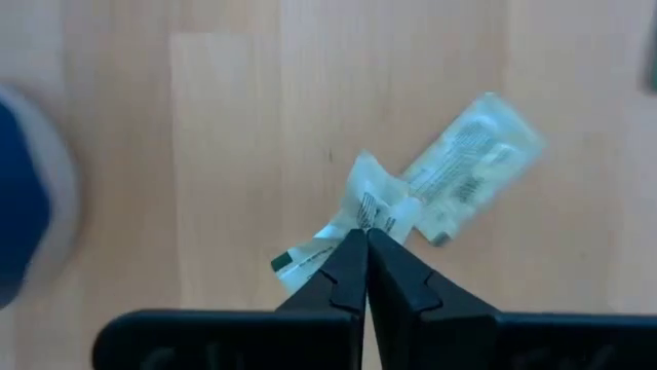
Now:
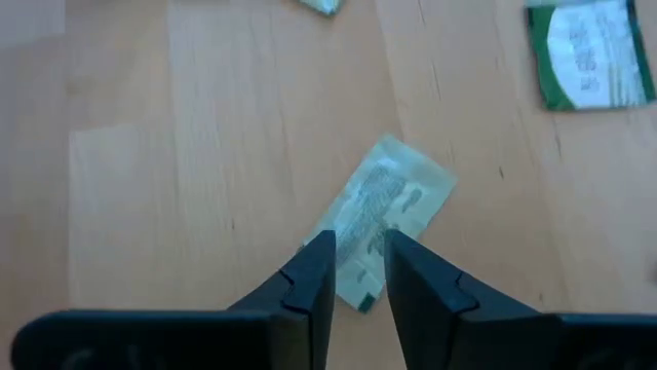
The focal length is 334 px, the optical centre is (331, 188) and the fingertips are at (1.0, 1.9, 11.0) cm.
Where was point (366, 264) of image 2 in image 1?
[448, 207]
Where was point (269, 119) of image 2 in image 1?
[376, 57]
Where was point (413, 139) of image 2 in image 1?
[511, 98]
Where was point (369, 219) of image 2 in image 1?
[457, 168]
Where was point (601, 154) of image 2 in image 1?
out of view
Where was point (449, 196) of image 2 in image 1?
[533, 160]
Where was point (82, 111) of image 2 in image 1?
[183, 11]
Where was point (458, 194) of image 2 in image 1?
[542, 159]
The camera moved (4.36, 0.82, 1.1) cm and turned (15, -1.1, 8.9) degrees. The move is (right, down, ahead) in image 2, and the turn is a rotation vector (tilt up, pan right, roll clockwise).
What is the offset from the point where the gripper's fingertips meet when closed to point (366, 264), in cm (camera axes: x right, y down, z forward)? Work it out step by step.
In image 1: (448, 207)
Lens distortion: small
Without the rotation = (448, 207) rotated by (-15, 1.1, -8.9) degrees = (469, 278)
Shift in x = 469 - 366 = 103 px
Pixels from centre = 469 - 331 = 138 px
Depth = (focal length * move right - pixels from centre * move ahead) / shift = (334 * 4.36 - 138 * 1.1) / 103 = (1456.24 - 151.8) / 103 = 1304.44 / 103 = 12.7 cm
Right of the camera = (x - centre x) * depth / focal length = (366 - 331) * 12.7 / 334 = 1.3 cm
Down from the camera = (y - centre y) * depth / focal length = (264 - 188) * 12.7 / 334 = 2.9 cm
From the fingertips = (right, down, depth) - fingertips = (1.3, 2.9, 12.7) - (1.0, 1.9, 11.0) = (0.3, 1.0, 1.7) cm
Between the fingers? maybe
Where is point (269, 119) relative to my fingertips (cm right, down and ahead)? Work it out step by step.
In image 1: (376, 57)
Lens distortion: small
Without the rotation = (376, 57) rotated by (-15, 1.1, -8.9) degrees = (366, 145)
Shift in x = 366 - 269 = 97 px
Pixels from centre = 366 - 331 = 35 px
Depth = (focal length * move right - pixels from centre * move ahead) / shift = (334 * 4.36 - 35 * 1.1) / 97 = (1456.24 - 38.5) / 97 = 1417.74 / 97 = 14.6 cm
Right of the camera = (x - centre x) * depth / focal length = (269 - 331) * 14.6 / 334 = -2.7 cm
Down from the camera = (y - centre y) * depth / focal length = (119 - 188) * 14.6 / 334 = -3.0 cm
From the fingertips = (right, down, depth) - fingertips = (-2.7, -3.0, 14.6) - (1.0, 1.9, 11.0) = (-3.7, -4.9, 3.6) cm
Between the fingers? no
